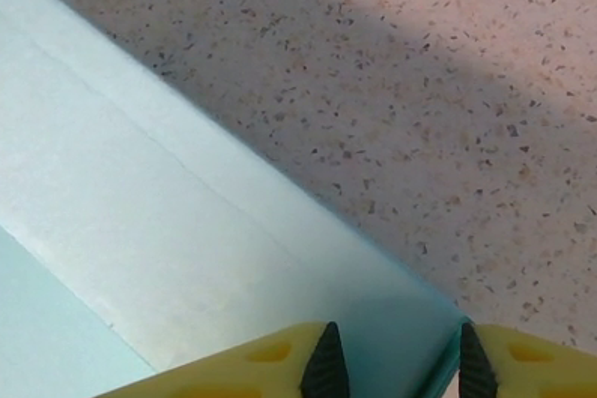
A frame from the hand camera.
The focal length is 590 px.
[request] What's the depth to the paper box seen at (131, 203)? Reply in plain English.
[reply] The camera is 4.1 inches from the paper box seen at (131, 203).
[request] Is the paper box seen at (131, 203) left or right of the gripper, and by how much? Reply in plain English.
[reply] From here, 1.9 inches left.
